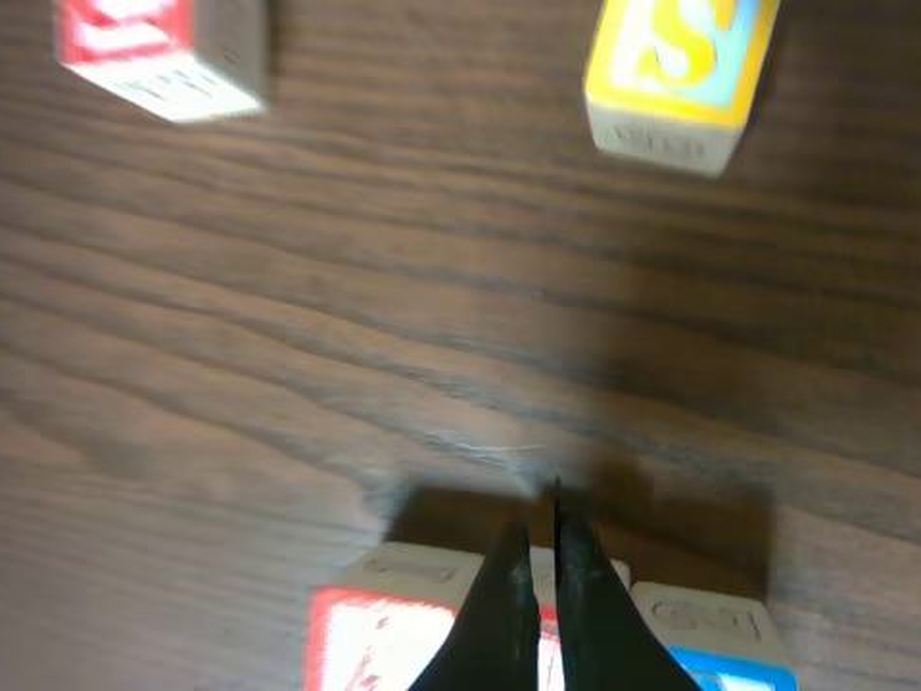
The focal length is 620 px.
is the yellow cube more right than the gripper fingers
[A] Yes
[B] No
[A]

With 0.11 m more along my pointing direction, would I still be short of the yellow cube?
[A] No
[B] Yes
[A]

